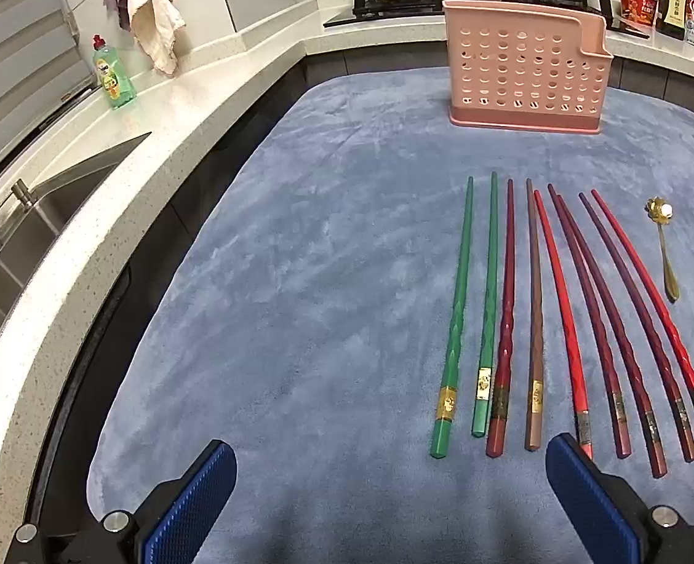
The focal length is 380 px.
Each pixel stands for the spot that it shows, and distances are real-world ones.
The distance separating pixel (510, 276) and pixel (309, 286) is roughly 5.6 inches.
Pixel (309, 286) has a depth from the camera of 10.7 inches.
Pixel (470, 547) appears at a camera distance of 5.6 inches.
